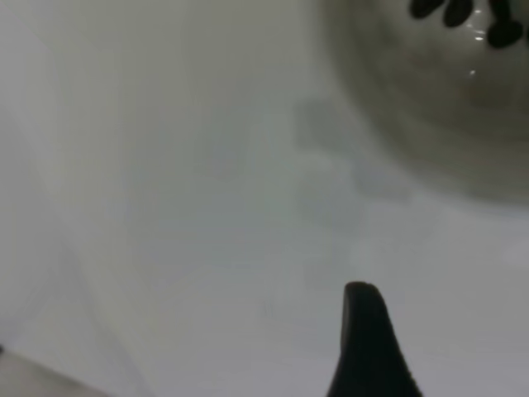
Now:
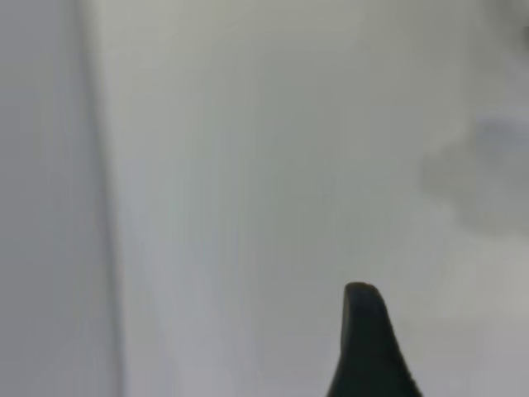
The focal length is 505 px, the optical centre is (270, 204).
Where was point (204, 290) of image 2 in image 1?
out of view
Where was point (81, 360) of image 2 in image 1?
out of view
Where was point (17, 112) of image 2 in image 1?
out of view
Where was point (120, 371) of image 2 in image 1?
out of view
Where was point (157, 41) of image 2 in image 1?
out of view
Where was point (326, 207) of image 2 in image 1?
out of view
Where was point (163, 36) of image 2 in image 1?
out of view
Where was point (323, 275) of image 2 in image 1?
out of view
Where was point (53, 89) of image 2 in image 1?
out of view
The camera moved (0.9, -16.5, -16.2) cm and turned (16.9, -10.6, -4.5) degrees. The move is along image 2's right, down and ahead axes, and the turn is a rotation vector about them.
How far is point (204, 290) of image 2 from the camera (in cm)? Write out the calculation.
Match in image 1: out of view, so can't triangulate
Depth ≈ 39.5 cm
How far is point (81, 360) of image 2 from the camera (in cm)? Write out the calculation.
Match in image 1: out of view, so can't triangulate
Depth ≈ 42.6 cm
